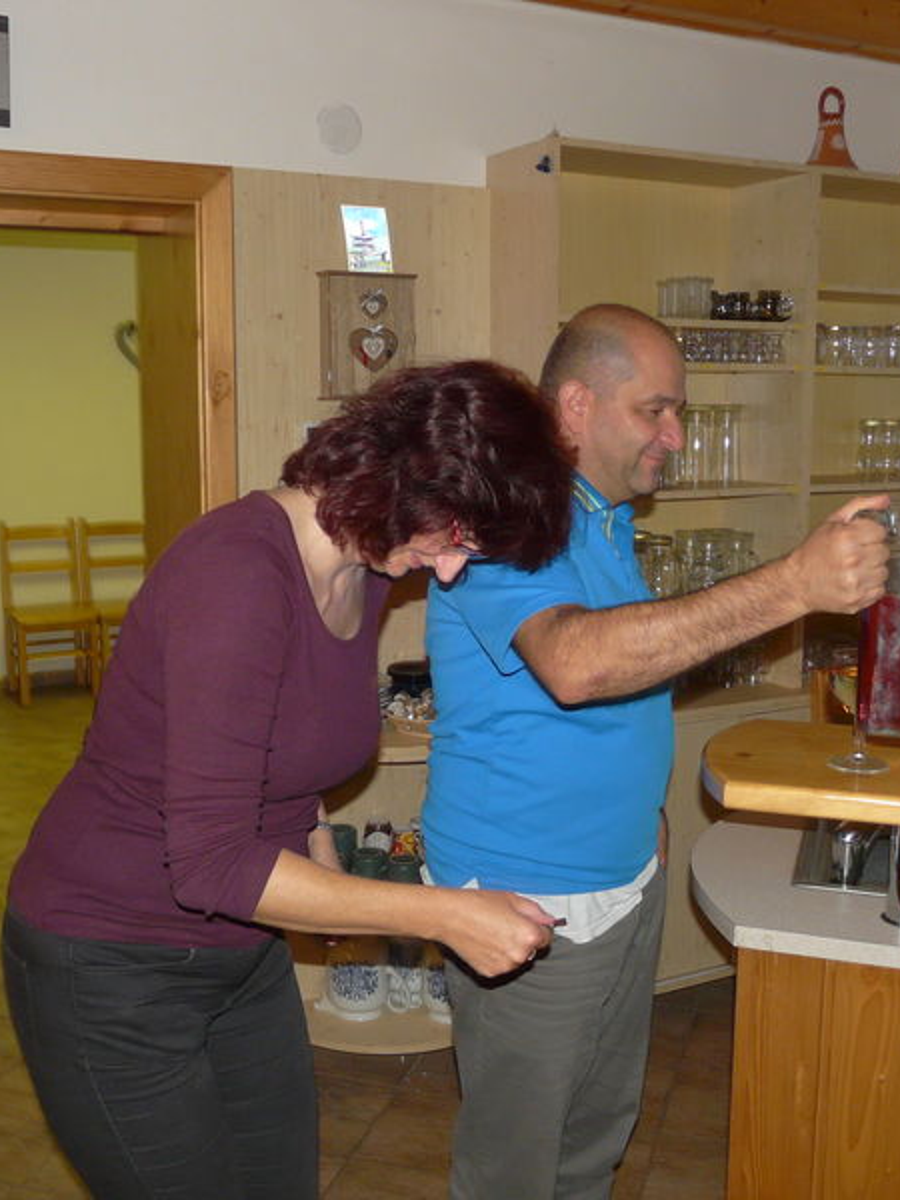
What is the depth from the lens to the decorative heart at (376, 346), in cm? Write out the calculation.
Opposite edges: (348, 344), (398, 344)
True size parallel to the image plane ≈ 11.5 cm
Apparent size = 398 − 348 = 50 px
Focal length ≈ 1290 px
Distance = focal length × true size ÷ apparent size = 1290 × 11.5 ÷ 50 = 296.7 cm
